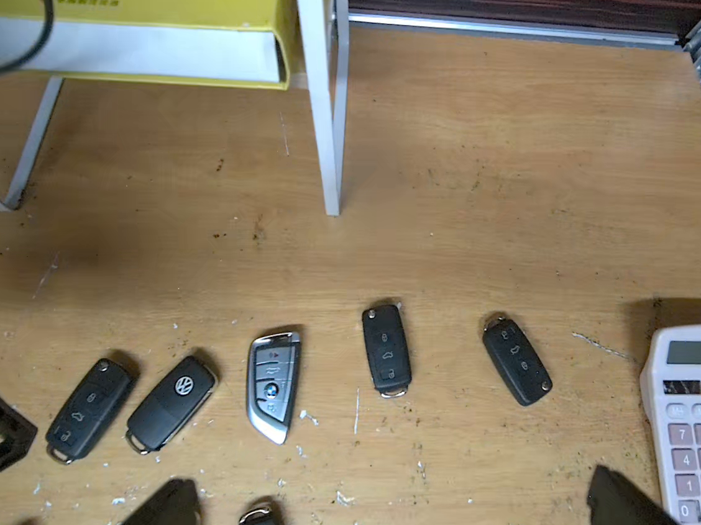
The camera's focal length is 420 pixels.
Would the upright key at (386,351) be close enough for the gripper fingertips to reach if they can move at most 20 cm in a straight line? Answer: No
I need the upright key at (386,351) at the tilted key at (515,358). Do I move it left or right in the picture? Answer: right
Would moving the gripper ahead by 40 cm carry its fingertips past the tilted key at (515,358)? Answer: Yes
